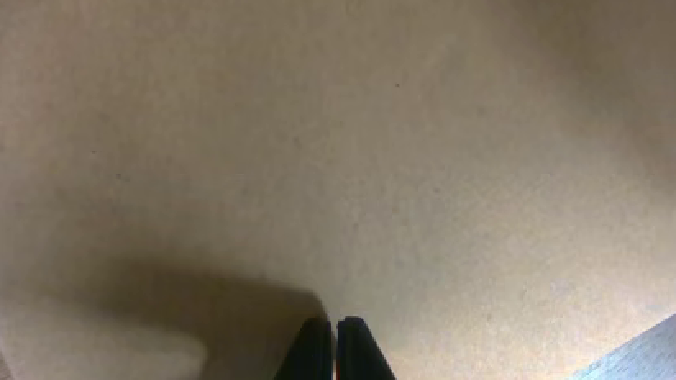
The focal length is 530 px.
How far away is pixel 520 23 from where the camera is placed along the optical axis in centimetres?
11.0

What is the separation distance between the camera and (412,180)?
10.4 centimetres

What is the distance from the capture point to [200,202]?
0.302ft

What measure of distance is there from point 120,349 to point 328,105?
2.16 inches

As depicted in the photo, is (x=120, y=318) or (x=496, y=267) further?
(x=496, y=267)

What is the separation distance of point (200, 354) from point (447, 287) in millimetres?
48

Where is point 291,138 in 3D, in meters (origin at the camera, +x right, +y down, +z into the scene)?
(-0.009, -0.010, 0.097)

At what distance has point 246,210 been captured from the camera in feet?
0.311

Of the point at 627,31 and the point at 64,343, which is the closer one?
the point at 64,343

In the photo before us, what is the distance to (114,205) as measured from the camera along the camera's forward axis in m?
0.088

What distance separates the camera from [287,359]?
78 millimetres

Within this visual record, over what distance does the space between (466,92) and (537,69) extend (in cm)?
1.8

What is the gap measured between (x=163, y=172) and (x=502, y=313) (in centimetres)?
7.4

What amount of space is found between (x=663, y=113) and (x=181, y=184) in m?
0.109

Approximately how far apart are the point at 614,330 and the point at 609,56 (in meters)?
0.063

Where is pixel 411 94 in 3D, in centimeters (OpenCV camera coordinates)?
(1.4, -1.9, 10.4)

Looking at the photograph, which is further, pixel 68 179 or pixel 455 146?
pixel 455 146

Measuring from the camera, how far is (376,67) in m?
0.101

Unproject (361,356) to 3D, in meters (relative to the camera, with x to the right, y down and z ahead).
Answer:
(0.003, 0.024, 0.078)

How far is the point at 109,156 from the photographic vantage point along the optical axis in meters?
0.087

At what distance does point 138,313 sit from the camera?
89 mm
